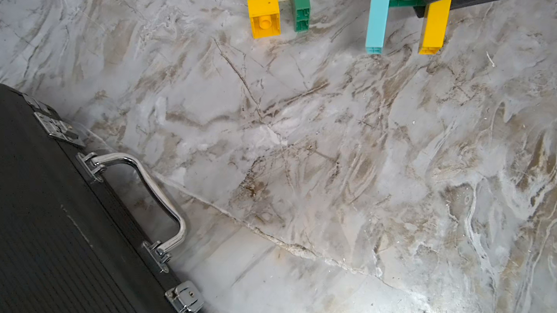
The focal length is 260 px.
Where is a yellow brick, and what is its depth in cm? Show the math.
Position in the image: (262, 7)
Opposite edges: (250, 19), (279, 14)
Apparent size = √((279 - 250)² + (19 - 14)²) = 29 px
True size ≈ 3.1 cm
Distance = focal length × true size / apparent size = 260 × 3.1 / 29 = 27.8 cm
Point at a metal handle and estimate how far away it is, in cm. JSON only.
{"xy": [97, 162], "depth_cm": 25.7}
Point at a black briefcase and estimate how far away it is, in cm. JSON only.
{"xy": [45, 278], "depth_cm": 20.1}
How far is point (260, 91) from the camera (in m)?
0.289
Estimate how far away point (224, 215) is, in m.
0.271
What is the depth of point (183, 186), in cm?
27.5
